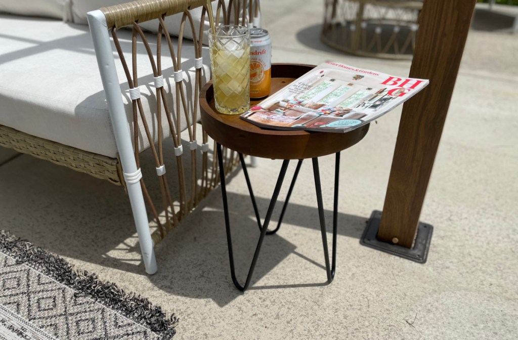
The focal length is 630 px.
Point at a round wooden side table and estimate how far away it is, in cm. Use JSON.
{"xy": [276, 149], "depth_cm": 99.8}
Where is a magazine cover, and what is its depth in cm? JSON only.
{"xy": [332, 99], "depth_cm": 107.3}
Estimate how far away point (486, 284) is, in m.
1.26
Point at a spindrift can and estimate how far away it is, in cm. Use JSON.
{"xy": [260, 63], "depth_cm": 109.3}
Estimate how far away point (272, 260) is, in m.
1.33
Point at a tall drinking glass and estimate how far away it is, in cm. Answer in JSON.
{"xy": [231, 68], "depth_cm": 104.4}
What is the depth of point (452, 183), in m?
1.59
